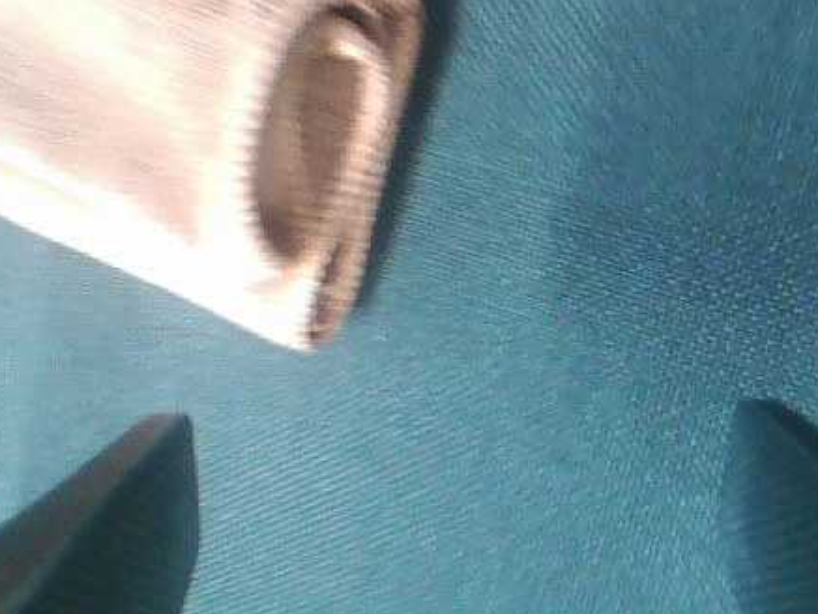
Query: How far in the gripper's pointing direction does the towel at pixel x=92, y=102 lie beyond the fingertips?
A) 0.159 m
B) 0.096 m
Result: B)
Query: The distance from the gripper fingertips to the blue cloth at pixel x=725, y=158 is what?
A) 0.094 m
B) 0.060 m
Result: A)
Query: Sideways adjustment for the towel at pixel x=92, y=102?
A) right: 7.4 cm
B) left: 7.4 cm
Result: B)
